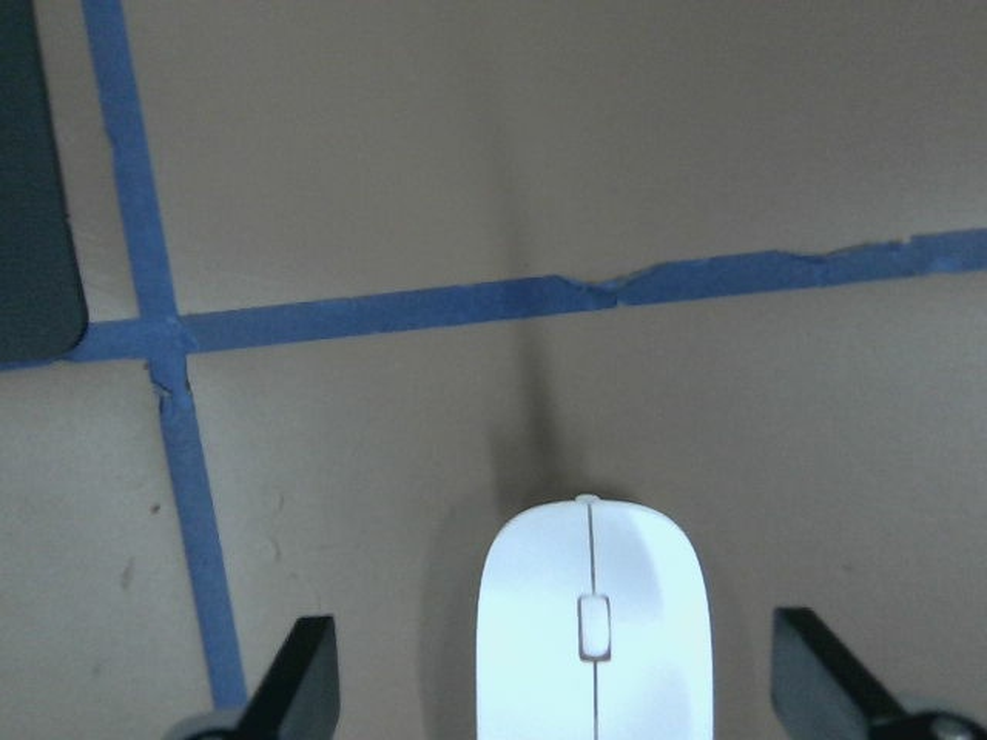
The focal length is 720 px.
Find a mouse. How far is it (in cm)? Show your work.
Pixel: (594, 639)
Endpoints: (477, 617), (708, 617)
Apparent size = 708 - 477 = 231 px
Actual size ≈ 5.6 cm
Depth = focal length * actual size / apparent size = 720 * 5.6 / 231 = 17.5 cm
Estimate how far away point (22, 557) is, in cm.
19.7
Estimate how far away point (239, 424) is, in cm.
18.8
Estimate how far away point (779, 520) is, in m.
0.187
